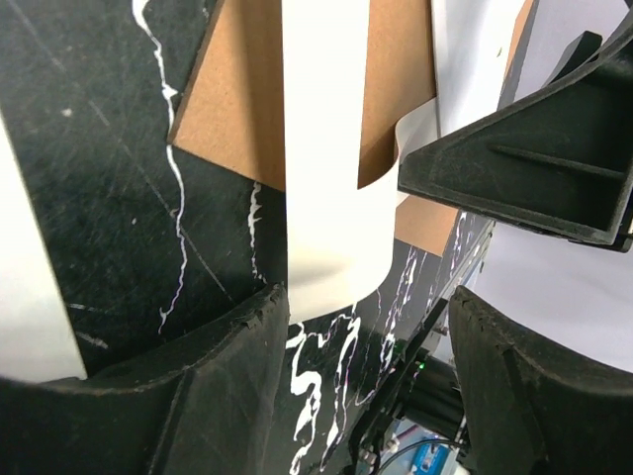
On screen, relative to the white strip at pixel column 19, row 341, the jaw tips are higher.
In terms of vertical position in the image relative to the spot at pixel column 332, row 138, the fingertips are further down.
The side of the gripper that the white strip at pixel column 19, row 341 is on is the left.
